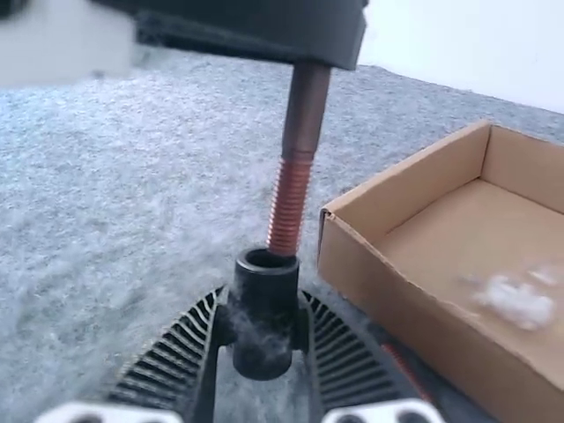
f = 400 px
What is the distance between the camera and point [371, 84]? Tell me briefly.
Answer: About 40.1 centimetres from the camera.
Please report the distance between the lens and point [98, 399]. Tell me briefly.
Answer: Approximately 7.5 centimetres.
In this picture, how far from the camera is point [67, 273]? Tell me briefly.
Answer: 20.6 centimetres.
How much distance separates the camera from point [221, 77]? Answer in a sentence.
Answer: I'd say 42.1 centimetres.
